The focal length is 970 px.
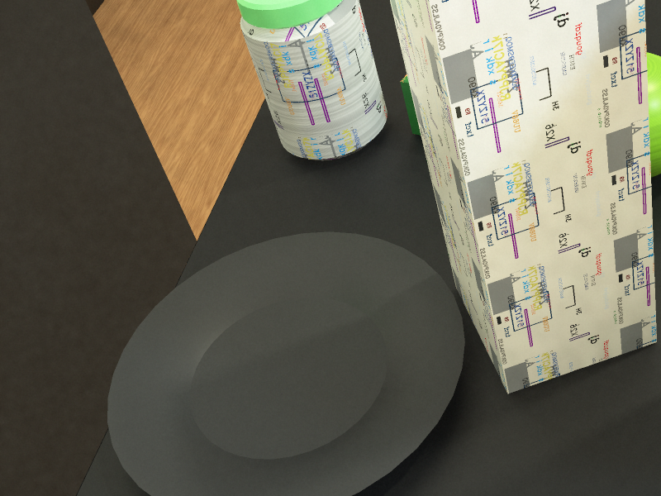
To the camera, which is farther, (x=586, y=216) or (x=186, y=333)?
(x=186, y=333)

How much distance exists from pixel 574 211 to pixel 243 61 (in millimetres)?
1705

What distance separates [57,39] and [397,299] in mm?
574

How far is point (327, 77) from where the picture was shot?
1.757ft

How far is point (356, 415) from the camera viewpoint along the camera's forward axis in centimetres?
43.1

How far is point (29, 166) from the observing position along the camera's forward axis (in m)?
0.871

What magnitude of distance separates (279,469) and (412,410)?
6.2cm

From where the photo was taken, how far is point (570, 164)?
35.0 centimetres

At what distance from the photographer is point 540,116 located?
333mm

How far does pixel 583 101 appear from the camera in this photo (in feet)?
1.093

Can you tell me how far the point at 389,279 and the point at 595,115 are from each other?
165mm

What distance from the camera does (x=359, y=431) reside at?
1.377 ft

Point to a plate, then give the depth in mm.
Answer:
(287,370), 460 mm

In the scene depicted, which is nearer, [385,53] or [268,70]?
[268,70]

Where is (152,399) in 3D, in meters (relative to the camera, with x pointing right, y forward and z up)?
(-0.084, 0.459, -0.072)

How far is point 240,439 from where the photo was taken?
437 mm

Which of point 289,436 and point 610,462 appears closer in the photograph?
point 610,462

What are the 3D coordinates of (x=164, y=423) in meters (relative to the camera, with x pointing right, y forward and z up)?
(-0.077, 0.447, -0.081)
